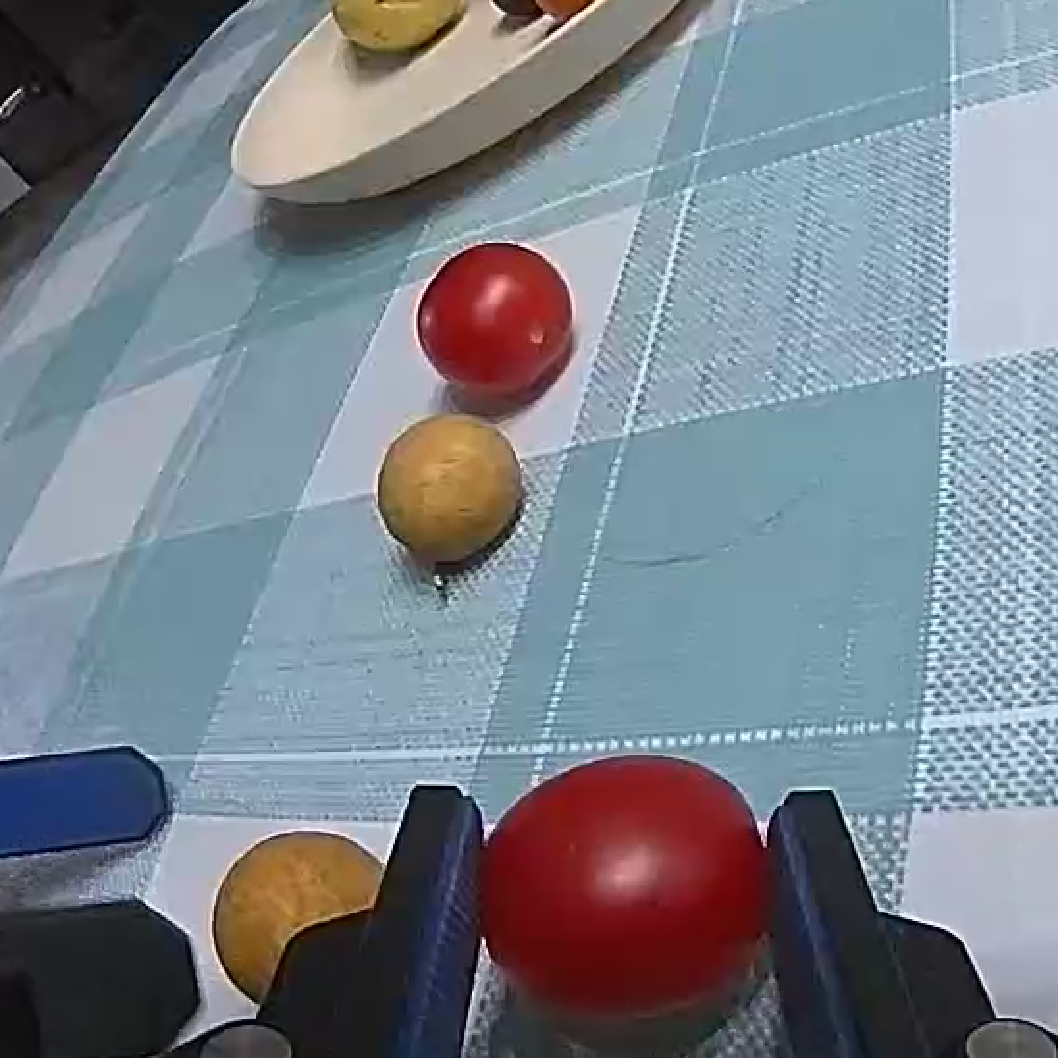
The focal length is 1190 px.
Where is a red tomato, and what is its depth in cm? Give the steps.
Location: (623, 883)
Endpoints: (622, 758), (622, 1016)
Size in the image = 1016 - 758 = 258 px
Real size ≈ 2.8 cm
Distance = focal length * real size / size in the image = 1190 * 2.8 / 258 = 12.9 cm
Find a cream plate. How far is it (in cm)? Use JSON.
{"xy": [527, 66], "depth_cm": 28.3}
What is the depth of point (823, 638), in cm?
16.7
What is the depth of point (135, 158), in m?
0.589
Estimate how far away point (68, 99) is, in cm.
258.8
